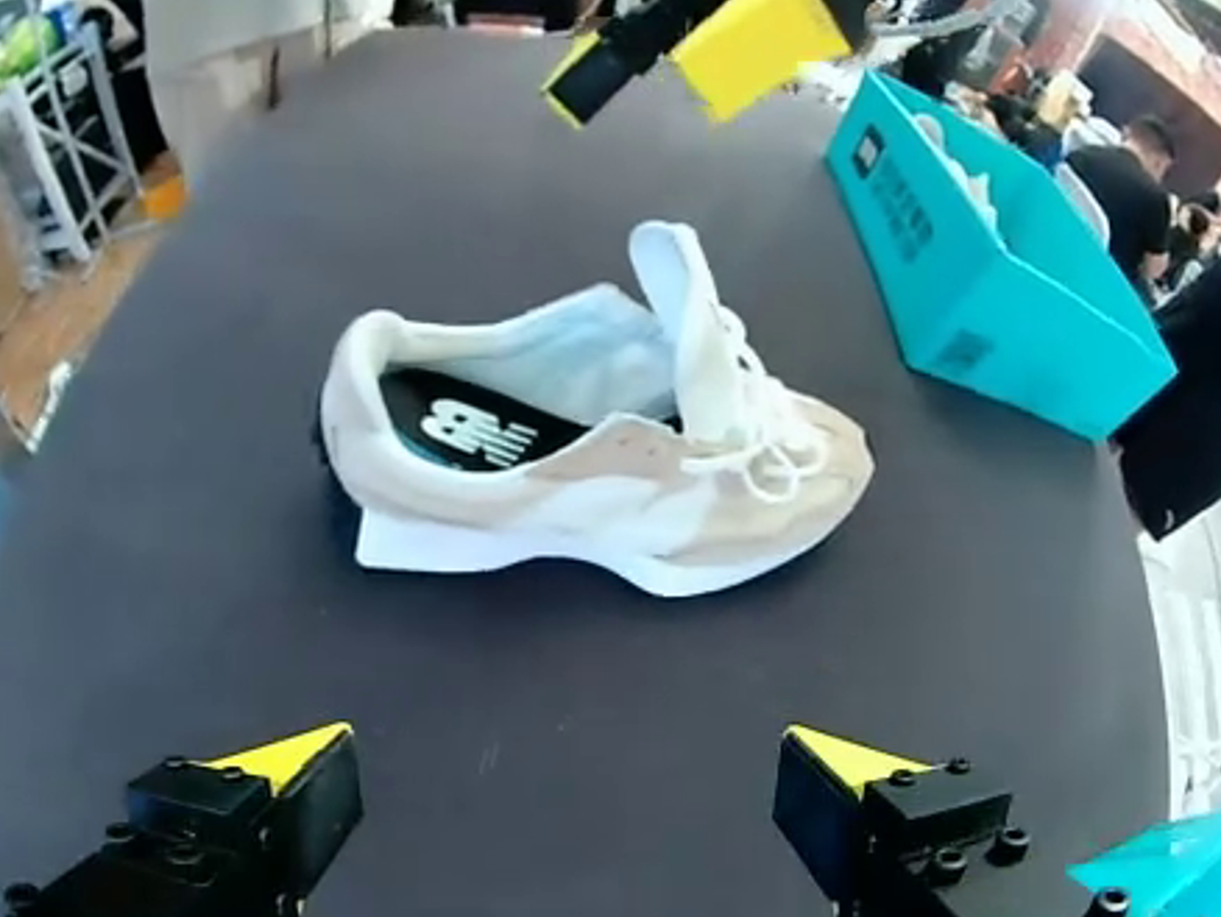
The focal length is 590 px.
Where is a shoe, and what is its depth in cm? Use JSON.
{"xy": [620, 436], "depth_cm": 21.5}
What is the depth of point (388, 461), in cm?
22.2
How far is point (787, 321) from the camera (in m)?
0.412
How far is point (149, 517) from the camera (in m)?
0.278
